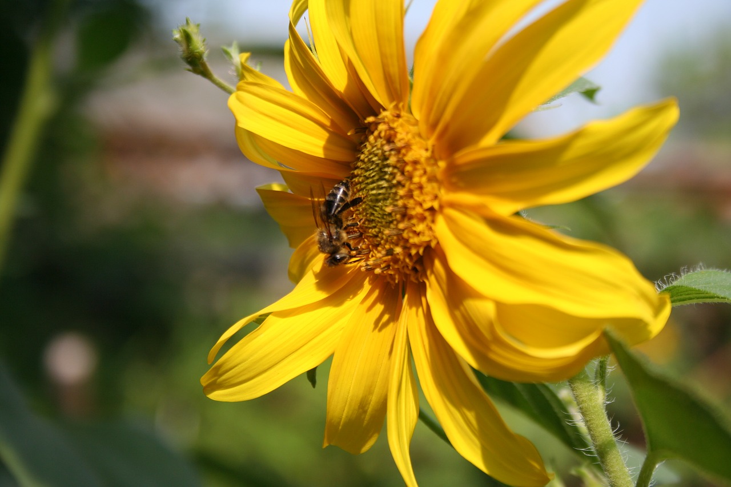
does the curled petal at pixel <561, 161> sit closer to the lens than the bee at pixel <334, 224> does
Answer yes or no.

Yes

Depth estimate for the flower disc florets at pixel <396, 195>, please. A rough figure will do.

15 cm.

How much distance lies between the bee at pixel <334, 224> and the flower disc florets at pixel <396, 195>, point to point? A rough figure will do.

Straight line: 2 cm.

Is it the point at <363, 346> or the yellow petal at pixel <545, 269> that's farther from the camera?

The point at <363, 346>, by depth.

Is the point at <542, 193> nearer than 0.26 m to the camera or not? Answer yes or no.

Yes

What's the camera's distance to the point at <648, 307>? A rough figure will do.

Depth: 11 cm.

